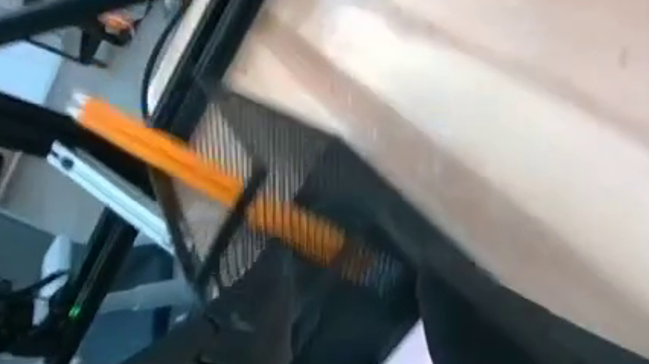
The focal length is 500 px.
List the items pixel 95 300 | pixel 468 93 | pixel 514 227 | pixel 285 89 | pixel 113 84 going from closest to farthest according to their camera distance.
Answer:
1. pixel 514 227
2. pixel 468 93
3. pixel 285 89
4. pixel 95 300
5. pixel 113 84

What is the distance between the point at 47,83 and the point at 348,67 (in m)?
5.10

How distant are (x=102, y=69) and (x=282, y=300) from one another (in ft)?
15.47

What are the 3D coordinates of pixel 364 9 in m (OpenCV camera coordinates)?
(0.025, -0.108, 0.311)

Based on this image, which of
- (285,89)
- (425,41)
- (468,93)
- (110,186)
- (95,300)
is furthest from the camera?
(95,300)

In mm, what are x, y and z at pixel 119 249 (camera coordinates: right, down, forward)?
(-214, 70, 506)

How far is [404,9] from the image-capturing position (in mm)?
281

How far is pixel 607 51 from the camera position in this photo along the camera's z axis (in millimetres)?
182

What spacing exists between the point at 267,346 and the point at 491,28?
0.20 meters

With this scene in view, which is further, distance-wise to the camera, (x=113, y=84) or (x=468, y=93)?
(x=113, y=84)

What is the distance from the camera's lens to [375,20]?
0.30 metres

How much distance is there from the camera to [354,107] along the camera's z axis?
0.29 metres

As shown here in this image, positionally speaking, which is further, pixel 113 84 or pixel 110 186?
pixel 113 84

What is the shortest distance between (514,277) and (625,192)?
47mm

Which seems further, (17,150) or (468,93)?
(17,150)

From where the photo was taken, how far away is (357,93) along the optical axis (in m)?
0.29

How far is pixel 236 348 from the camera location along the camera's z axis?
0.06 metres

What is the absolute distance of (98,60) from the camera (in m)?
4.29

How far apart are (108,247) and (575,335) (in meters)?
0.51

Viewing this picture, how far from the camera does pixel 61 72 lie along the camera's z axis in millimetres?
4565

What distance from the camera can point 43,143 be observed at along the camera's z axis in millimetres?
404

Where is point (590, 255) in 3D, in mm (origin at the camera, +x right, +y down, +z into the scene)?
(88, 24, 165)

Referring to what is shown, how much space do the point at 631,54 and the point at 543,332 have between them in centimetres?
14.7
